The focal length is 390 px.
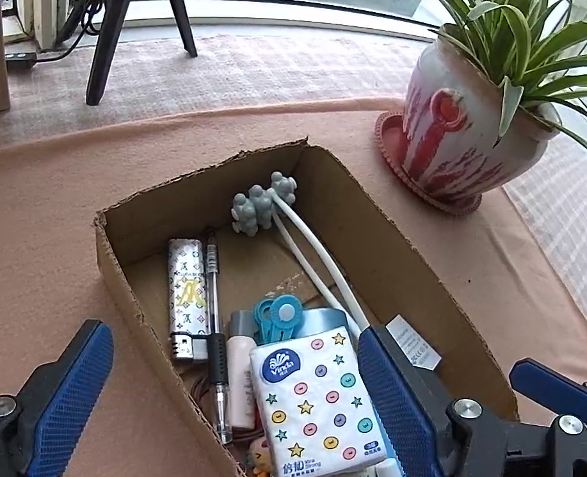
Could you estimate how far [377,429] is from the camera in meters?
0.17

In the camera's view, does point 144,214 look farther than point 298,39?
No

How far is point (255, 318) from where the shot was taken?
0.762 feet

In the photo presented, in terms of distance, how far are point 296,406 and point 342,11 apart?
2.055ft

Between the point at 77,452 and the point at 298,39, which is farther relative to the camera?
the point at 298,39

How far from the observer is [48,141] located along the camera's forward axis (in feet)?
0.84

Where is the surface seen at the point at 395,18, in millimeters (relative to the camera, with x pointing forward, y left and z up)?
(678, -219, 430)

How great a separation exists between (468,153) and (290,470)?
287 millimetres

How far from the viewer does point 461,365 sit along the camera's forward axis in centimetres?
24.8

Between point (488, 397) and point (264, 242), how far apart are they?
199 millimetres

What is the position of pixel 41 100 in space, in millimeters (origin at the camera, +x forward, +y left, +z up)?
(286, 225, 124)

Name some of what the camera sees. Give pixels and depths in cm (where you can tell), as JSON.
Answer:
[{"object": "cardboard box", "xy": [205, 175], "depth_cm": 22.7}, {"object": "clear pen", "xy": [213, 327]}, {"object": "potted spider plant", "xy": [465, 129], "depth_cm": 30.5}, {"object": "spotted tissue pack", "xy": [314, 413], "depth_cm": 17.6}, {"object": "patterned lighter", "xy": [184, 295], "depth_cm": 22.6}]

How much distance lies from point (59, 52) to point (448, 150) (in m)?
0.41

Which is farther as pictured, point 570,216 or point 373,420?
point 570,216

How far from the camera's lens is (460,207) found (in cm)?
40.0

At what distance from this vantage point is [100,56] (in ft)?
0.93

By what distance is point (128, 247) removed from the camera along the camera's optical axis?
0.22 m

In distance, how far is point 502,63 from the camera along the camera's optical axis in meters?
0.29
